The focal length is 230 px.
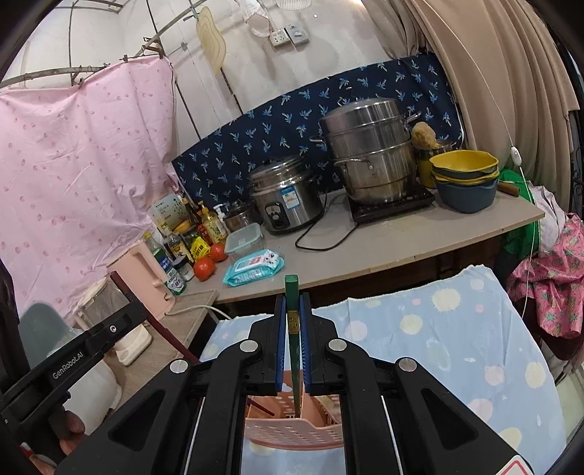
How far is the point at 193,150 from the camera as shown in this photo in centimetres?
101.4

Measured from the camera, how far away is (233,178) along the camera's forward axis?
3.576ft

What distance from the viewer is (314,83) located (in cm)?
78.1

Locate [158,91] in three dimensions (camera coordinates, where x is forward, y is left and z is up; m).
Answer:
(0.831, 0.715, 0.813)

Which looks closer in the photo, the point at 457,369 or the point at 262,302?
the point at 457,369

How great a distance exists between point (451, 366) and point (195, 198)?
1.283 metres

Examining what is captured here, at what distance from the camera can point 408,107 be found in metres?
0.750

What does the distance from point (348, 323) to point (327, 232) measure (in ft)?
1.248

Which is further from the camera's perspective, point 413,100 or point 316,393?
point 413,100

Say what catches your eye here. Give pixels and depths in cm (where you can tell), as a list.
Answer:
- grey counter (401, 241): 54.8 cm
- light blue spotted cloth (456, 347): 27.2 cm
- green chopstick (293, 314)

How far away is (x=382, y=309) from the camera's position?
41.9 cm

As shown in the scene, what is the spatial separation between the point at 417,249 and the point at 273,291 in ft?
1.261

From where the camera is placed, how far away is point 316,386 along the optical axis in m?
0.063

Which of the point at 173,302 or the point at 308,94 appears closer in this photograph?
the point at 173,302

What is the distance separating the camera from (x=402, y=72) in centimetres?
67.7

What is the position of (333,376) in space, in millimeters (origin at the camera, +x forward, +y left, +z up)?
(65, -13, -43)

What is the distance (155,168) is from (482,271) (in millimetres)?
1316

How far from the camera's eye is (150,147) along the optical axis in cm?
86.2
